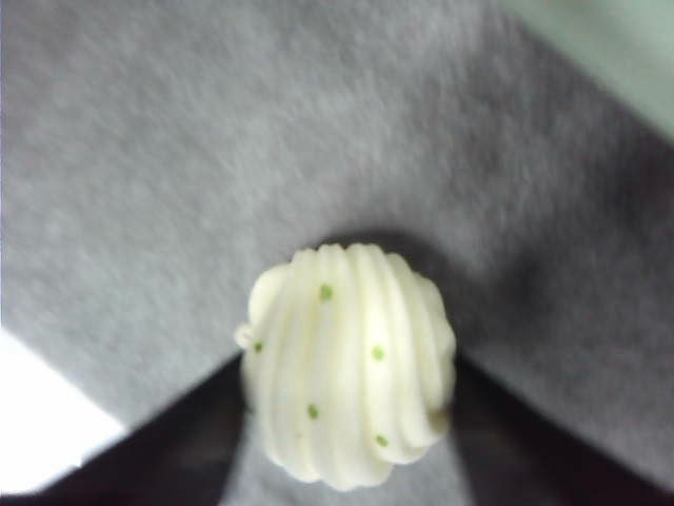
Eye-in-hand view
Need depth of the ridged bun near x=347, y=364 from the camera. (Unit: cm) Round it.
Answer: 9
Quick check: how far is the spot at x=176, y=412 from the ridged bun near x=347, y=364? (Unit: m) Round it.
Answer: 0.03
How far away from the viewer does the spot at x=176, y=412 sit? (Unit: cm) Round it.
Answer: 9
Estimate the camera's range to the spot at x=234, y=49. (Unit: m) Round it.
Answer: 0.11
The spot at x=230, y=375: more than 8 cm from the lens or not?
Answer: Yep.
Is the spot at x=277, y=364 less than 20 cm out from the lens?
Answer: Yep.
